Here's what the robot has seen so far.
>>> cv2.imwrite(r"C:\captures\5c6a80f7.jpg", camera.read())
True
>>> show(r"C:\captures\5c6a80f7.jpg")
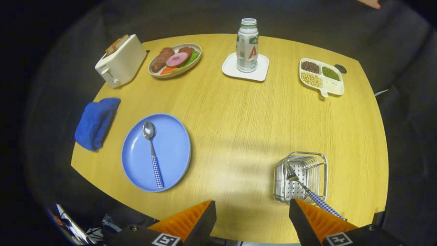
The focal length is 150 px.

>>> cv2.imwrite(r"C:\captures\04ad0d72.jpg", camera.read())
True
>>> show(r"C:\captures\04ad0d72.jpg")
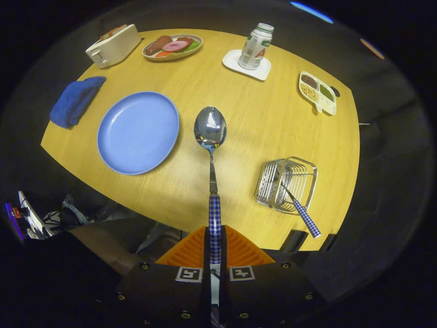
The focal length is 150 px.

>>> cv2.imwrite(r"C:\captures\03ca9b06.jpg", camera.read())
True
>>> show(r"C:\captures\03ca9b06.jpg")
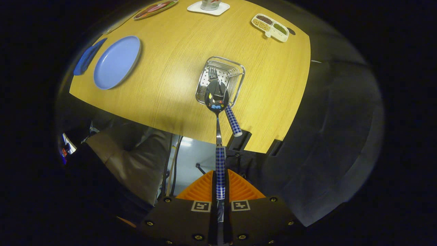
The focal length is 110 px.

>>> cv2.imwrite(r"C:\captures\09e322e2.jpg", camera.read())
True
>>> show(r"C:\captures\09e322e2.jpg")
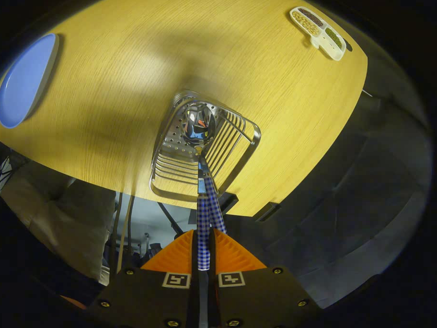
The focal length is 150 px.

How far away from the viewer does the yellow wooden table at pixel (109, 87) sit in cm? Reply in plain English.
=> The yellow wooden table at pixel (109, 87) has a depth from the camera of 13.2 cm.
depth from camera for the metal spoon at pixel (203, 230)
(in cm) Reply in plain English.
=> From the lens, the metal spoon at pixel (203, 230) is about 12.4 cm away.
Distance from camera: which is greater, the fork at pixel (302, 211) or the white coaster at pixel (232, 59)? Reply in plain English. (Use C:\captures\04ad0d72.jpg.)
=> Given the fork at pixel (302, 211) and the white coaster at pixel (232, 59), the farther one from the lens is the white coaster.
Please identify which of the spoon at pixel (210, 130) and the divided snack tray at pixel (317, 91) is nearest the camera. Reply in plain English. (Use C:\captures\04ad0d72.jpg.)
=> The nearer to the camera, of the spoon at pixel (210, 130) and the divided snack tray at pixel (317, 91), is the spoon.
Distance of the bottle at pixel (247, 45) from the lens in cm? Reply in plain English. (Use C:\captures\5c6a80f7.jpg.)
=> The bottle at pixel (247, 45) has a depth from the camera of 33.5 cm.
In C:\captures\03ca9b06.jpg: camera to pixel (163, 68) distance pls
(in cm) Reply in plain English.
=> Relative to the camera, pixel (163, 68) sits at a depth of 22.8 cm.
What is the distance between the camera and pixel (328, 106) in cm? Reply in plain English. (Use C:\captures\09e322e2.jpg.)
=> The photo places pixel (328, 106) at a depth of 23.8 cm.
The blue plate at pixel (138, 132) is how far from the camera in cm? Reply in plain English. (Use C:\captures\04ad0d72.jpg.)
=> In camera coordinates, the blue plate at pixel (138, 132) has a depth of 29.3 cm.
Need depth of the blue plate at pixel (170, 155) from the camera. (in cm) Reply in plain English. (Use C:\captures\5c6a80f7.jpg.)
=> From the lens, the blue plate at pixel (170, 155) is about 34.9 cm away.
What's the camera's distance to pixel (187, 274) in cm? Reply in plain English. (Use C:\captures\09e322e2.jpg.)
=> Pixel (187, 274) is at a depth of 6.0 cm.
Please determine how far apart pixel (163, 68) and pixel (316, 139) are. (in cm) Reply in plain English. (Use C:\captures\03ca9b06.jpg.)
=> A straight line from pixel (163, 68) to pixel (316, 139) would be 85.5 cm long.
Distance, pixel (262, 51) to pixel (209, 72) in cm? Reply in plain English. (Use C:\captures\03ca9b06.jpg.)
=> The real-world distance between pixel (262, 51) and pixel (209, 72) is approximately 20.1 cm.
